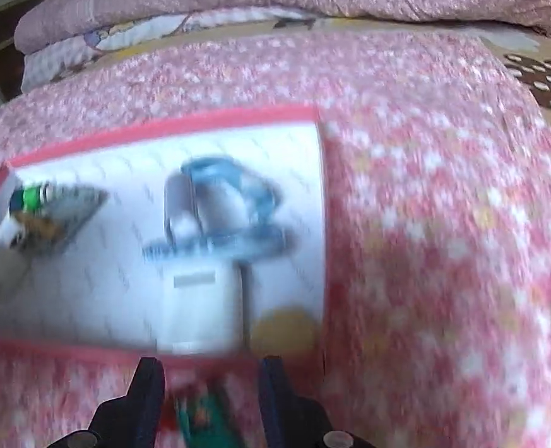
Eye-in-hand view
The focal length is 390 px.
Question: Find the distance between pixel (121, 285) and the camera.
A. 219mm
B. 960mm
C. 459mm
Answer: A

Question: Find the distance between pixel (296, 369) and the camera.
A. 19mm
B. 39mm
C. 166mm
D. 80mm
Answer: C

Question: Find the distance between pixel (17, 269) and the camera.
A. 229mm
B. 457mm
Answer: A

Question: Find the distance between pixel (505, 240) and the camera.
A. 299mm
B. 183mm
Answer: B

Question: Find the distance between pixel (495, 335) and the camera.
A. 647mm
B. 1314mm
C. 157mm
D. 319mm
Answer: C

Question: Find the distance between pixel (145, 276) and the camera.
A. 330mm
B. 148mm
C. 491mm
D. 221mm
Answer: D

